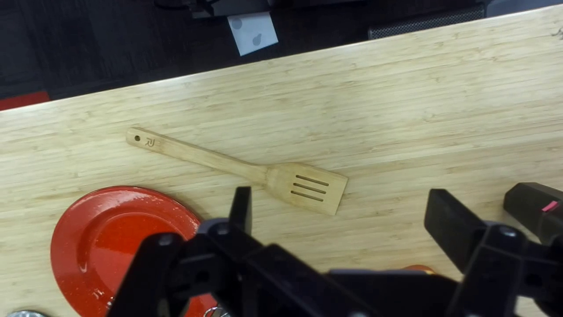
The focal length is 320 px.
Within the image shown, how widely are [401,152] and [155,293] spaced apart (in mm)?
378

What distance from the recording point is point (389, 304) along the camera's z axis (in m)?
0.085

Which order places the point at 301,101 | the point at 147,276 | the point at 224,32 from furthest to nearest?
1. the point at 224,32
2. the point at 301,101
3. the point at 147,276

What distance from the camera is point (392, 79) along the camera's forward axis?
0.389m

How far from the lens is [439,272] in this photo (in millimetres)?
447

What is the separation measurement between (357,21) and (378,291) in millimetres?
1217

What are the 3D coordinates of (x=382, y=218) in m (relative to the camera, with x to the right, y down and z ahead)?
(0.136, 0.077, 0.434)

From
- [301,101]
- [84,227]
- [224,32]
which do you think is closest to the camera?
[301,101]

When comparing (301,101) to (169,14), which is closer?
(301,101)

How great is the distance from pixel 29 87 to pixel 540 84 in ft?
5.305

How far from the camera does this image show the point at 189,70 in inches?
48.75

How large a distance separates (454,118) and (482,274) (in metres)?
0.356

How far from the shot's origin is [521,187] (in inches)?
15.58

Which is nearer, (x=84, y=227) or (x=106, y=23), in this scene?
(x=84, y=227)

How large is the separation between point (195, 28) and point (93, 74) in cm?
44.9

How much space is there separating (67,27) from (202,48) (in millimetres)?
525

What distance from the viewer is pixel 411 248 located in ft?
1.451

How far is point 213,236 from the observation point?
0.365 ft

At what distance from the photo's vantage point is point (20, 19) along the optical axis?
1241mm

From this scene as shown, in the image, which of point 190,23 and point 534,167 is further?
point 190,23

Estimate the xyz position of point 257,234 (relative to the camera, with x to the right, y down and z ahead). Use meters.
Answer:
(-0.032, 0.102, 0.449)

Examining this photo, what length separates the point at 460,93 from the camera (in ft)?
1.273

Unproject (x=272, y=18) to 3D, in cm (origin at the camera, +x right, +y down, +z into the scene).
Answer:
(-3.3, -51.2, 116.7)
